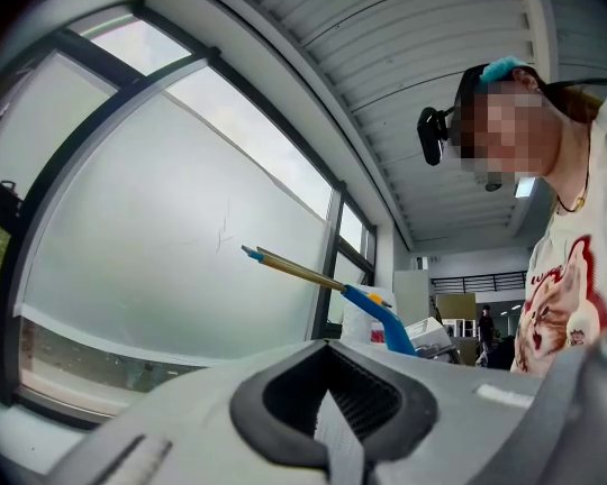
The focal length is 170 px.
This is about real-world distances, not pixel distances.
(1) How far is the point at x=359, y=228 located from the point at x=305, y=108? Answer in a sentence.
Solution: distance from the point at x=359, y=228 to the point at x=305, y=108 is roughly 1.52 m
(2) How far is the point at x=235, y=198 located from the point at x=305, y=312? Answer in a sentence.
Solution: distance from the point at x=235, y=198 to the point at x=305, y=312 is roughly 0.94 m
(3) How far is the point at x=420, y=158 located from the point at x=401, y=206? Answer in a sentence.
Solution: distance from the point at x=420, y=158 to the point at x=401, y=206 is roughly 0.82 m
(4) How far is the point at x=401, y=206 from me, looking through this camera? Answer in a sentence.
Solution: From where the picture was taken, the point at x=401, y=206 is about 2.22 m away.
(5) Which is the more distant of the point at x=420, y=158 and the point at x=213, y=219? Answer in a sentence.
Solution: Between the point at x=420, y=158 and the point at x=213, y=219, the one lying at greater depth is the point at x=420, y=158.
